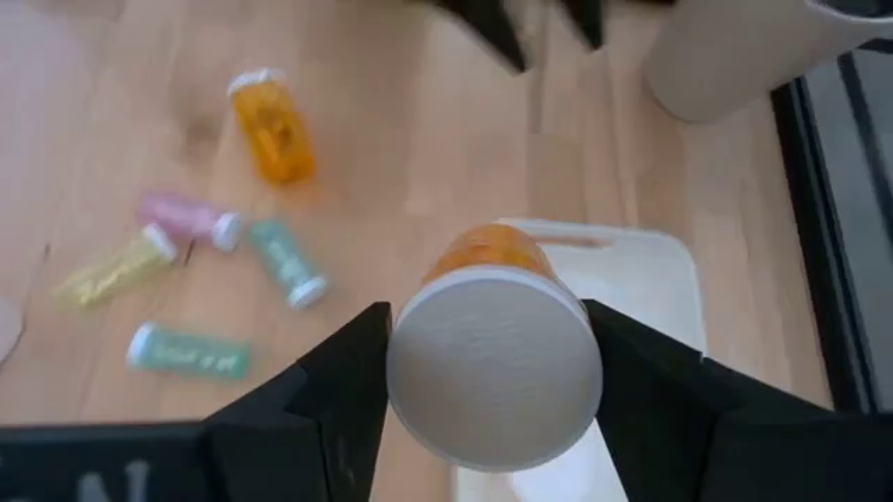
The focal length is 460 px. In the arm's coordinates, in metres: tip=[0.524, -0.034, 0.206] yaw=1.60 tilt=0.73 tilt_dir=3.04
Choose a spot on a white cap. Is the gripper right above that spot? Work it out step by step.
White cap: at (496, 366)
Going straight down, the gripper lands at: (488, 327)
Error right in the picture: about -0.002 m
Error up in the picture: about -0.011 m
Picture right, in the arm's axes = (cos(yaw), sin(yaw)) = (cos(1.60), sin(1.60)) = (-0.029, 1.000)
Picture up, in the arm's axes = (-sin(yaw), cos(yaw)) = (-1.000, -0.029)
Move = error right * picture right + error up * picture up = -0.002 * (-0.029, 1.000) + (-0.011) * (-1.000, -0.029) = (0.011, -0.002) m
Target = tip + move = (0.524, -0.034) + (0.011, -0.002) = (0.535, -0.036) m
Distance to move = sqrt(0.011^2 + (-0.002)^2) = 0.011 m
Lined up (within 0.02 m)? 0.011 < 0.02, so yes
